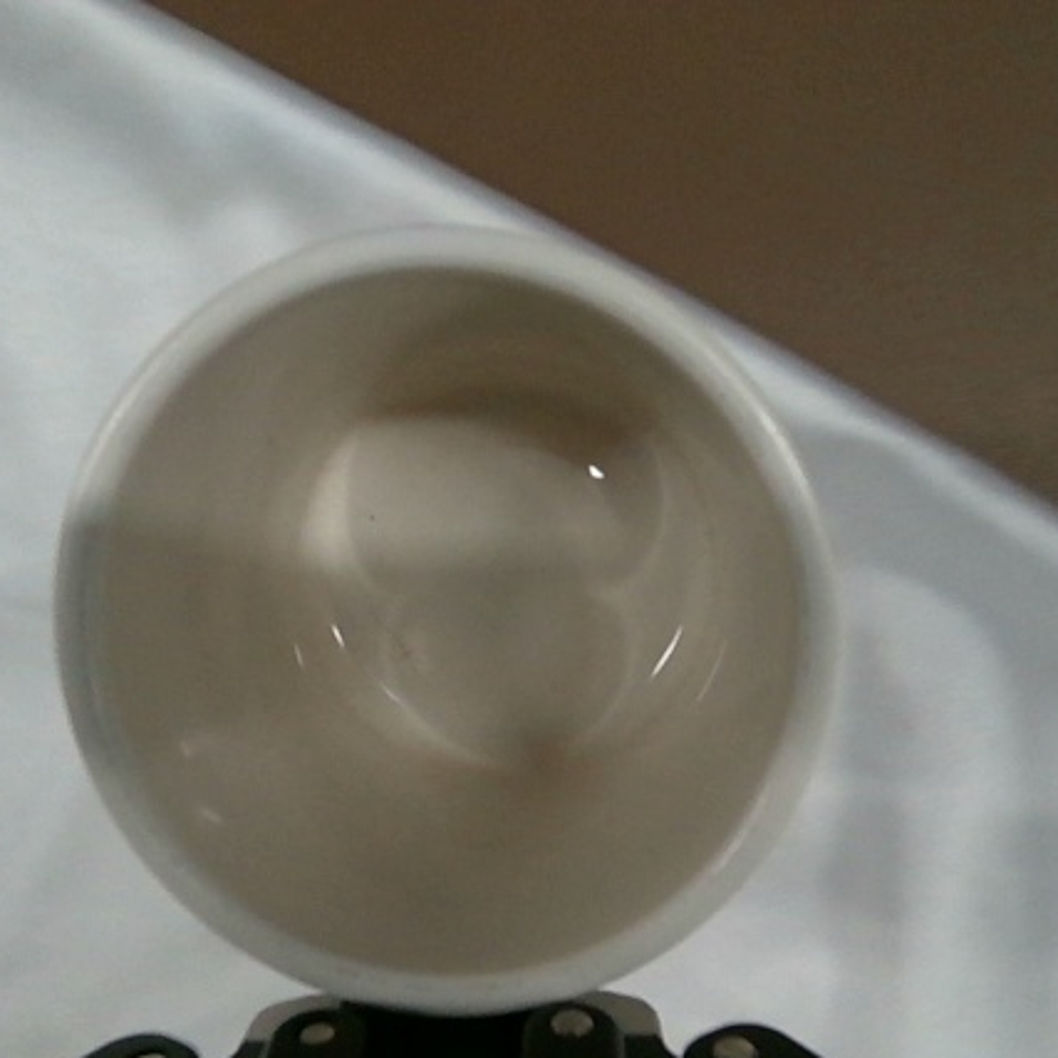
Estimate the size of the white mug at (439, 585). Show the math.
Actual size: about 10.1 cm
Endpoints: (375, 234), (516, 1006)
Size in pixels = sqrt((516 - 375)^2 + (1006 - 234)^2) = 785 px
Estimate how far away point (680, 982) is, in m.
0.249
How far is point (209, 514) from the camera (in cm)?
14.5
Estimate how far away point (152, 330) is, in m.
0.246
